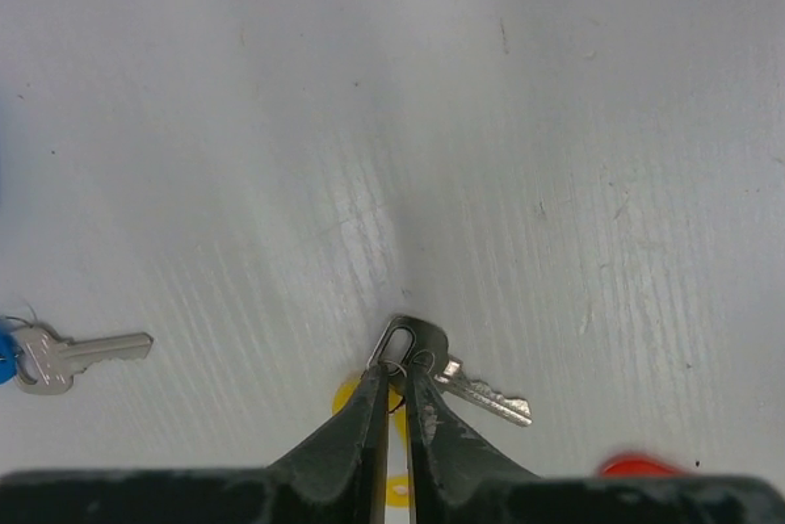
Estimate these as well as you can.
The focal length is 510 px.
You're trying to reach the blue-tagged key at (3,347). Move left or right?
left
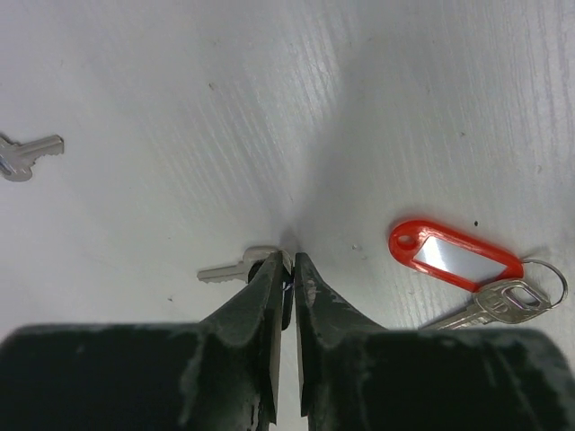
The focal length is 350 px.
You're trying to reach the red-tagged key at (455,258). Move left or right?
right
